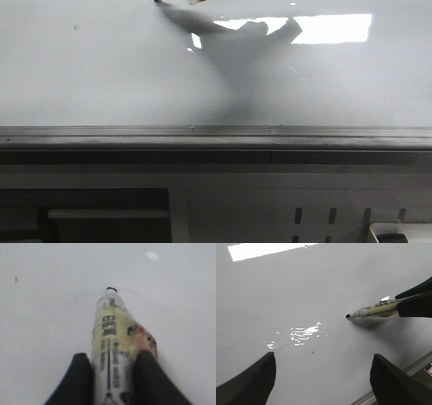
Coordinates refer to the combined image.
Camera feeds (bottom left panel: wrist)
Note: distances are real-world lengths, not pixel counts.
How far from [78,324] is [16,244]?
3.31 inches

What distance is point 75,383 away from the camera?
0.094 metres

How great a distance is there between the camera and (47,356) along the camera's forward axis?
23.2 centimetres

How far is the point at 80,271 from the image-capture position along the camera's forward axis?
212 millimetres

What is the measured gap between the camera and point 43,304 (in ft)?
0.762

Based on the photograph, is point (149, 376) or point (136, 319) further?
point (136, 319)

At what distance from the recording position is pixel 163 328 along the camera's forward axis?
0.588 ft

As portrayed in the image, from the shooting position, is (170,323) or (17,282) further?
(17,282)

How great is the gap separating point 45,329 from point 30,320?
0.052ft

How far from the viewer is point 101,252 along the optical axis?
0.201 metres

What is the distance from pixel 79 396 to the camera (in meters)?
0.088

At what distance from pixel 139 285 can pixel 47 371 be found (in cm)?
9.2

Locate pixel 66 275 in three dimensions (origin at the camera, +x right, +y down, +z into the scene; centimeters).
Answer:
(-2.8, -3.2, 21.9)

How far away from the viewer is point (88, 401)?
0.305 feet

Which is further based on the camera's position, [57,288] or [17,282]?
[17,282]

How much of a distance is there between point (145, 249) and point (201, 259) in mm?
33

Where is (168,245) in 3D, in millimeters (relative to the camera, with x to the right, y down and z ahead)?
(33, -42, 174)
